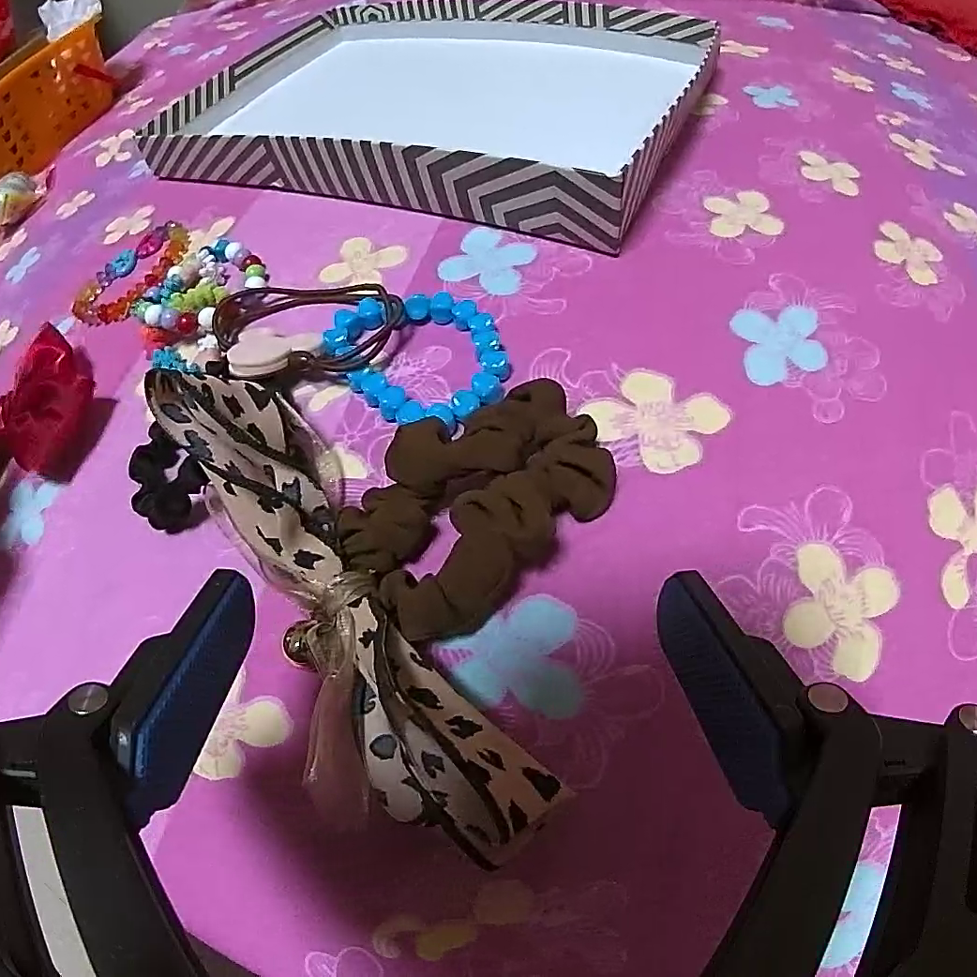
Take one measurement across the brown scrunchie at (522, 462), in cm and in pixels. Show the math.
True size ~ 6.8 cm
Opposite edges: (377, 583), (566, 411)
Size in the image = sqrt((566 - 377)**2 + (583 - 411)**2) = 256 px
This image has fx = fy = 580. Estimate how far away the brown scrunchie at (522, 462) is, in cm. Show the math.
Distance from the camera = focal length * true size / size in the image = 580 * 6.8 / 256 = 15.4 cm
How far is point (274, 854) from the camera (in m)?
0.12
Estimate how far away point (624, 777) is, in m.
0.12
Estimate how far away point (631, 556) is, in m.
0.15
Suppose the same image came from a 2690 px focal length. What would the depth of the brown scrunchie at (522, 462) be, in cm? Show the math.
Distance from the camera = focal length * true size / size in the image = 2690 * 6.8 / 256 = 71.5 cm
